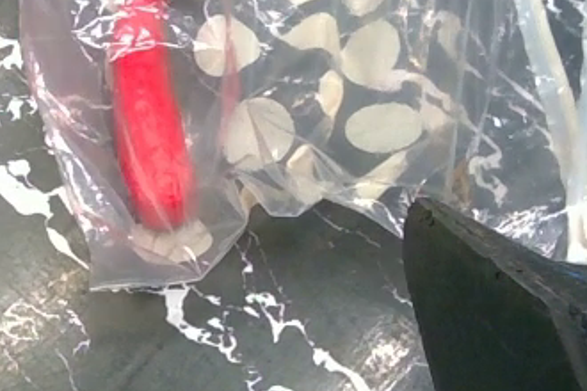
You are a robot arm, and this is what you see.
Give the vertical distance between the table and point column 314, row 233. Around 0 mm.
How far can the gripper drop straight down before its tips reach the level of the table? Around 137 mm.
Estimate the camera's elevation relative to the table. Around 278 mm.
